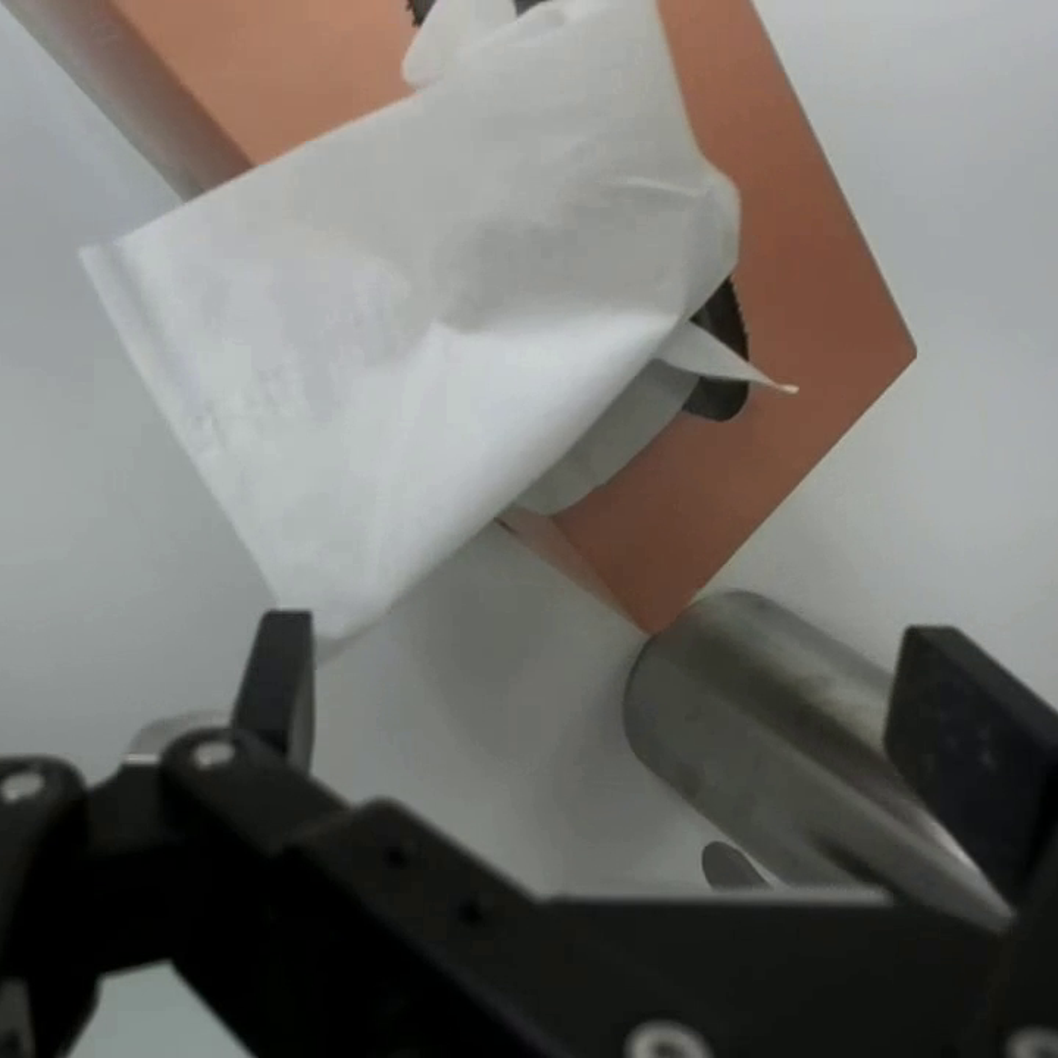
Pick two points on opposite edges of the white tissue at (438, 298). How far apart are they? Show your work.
Actual size ≈ 9.5 cm
Opposite edges: (188, 456), (693, 138)
Size in the image = √((693 - 188)² + (456 - 138)²) = 597 px
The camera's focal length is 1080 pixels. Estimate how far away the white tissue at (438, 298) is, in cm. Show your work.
Distance = focal length × actual size / size in the image = 1080 × 9.5 / 597 = 17.2 cm
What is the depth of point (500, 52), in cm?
15.9
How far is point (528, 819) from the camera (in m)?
0.49
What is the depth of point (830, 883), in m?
0.40
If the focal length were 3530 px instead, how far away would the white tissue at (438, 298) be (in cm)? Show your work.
Distance = focal length × actual size / size in the image = 3530 × 9.5 / 597 = 56.2 cm
